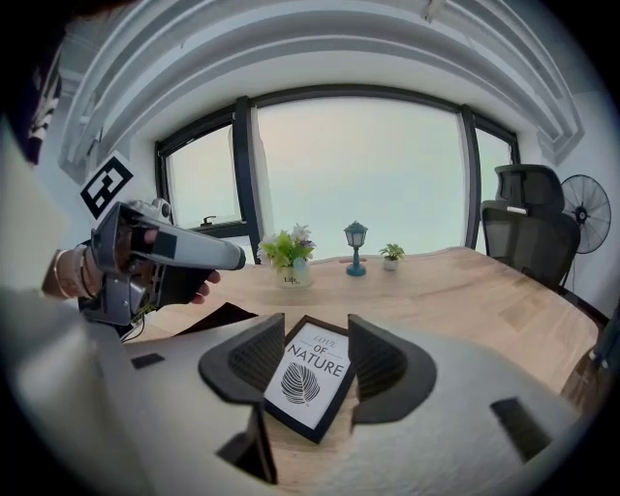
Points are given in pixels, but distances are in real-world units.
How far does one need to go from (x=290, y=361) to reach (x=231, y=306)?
25.2 centimetres

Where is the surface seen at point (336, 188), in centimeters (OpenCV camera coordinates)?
(15.1, -35.6, 88.7)

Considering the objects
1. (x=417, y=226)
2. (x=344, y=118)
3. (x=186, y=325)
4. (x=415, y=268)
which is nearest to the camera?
(x=186, y=325)

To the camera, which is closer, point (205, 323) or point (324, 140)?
point (205, 323)

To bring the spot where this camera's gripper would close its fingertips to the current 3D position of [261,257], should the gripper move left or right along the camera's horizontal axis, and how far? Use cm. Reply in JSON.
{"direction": "left", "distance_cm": 15.2}

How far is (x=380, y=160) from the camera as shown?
81.6 cm

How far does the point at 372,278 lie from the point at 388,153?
0.834 meters

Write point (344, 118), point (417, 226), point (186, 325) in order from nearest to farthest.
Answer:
point (186, 325) < point (344, 118) < point (417, 226)

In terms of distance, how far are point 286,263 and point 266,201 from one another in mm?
670

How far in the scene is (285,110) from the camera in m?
0.761

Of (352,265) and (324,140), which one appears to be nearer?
(352,265)

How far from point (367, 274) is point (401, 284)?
123 millimetres

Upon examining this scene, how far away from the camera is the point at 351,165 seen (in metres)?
0.840

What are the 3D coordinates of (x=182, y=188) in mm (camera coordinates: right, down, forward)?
(-1098, -472, 941)

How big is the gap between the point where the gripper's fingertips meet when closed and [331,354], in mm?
192

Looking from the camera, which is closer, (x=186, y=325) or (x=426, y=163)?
(x=186, y=325)

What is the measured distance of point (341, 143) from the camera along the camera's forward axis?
808 millimetres

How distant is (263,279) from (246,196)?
580 millimetres

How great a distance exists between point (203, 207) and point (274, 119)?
0.839m

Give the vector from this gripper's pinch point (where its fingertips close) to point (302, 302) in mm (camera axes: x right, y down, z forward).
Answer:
(-22, 111, 285)

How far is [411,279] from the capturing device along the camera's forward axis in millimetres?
427

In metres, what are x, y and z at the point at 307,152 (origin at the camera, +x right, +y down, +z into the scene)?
(-0.034, -0.585, 0.838)

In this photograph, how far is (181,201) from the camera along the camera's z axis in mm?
979

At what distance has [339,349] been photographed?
0.765 feet

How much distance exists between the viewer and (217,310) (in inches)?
13.99

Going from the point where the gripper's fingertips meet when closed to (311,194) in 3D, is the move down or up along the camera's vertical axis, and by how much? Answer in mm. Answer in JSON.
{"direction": "up", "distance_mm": 376}

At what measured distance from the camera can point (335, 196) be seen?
2.954 feet
